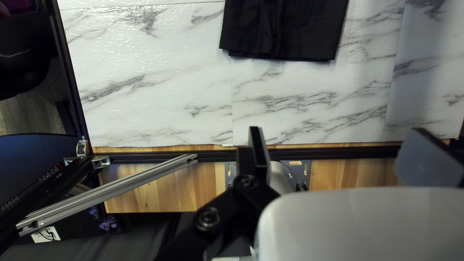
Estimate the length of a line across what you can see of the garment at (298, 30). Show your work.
Actual size ≈ 20.8 cm
Edge pixels: (222, 30), (341, 30)
Apparent size = 341 − 222 = 119 px
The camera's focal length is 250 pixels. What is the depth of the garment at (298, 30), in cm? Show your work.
Distance from the camera = focal length × actual size ÷ apparent size = 250 × 20.8 ÷ 119 = 43.7 cm
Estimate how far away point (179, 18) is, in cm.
45.9
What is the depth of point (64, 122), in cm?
144.6
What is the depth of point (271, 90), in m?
0.50
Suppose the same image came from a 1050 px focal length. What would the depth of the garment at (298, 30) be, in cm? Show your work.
Distance from the camera = focal length × actual size ÷ apparent size = 1050 × 20.8 ÷ 119 = 183.5 cm
